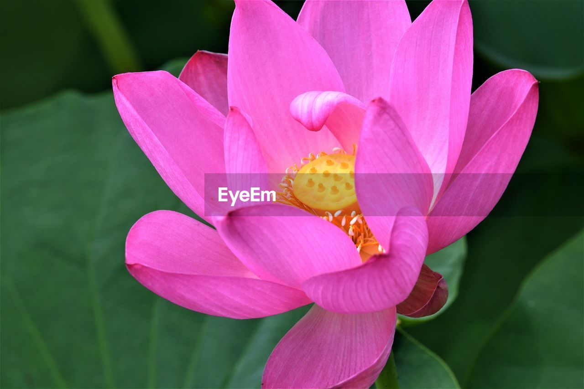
[request] Tell me how wide the yellow seed pod is. Answer in inches. Number only.
[reply] 1.1
[request] Estimate the true distance between the pink petal at <200, 270> and the yellow seed pod at <327, 183>. Answer in inches. Number only.
[reply] 2.8
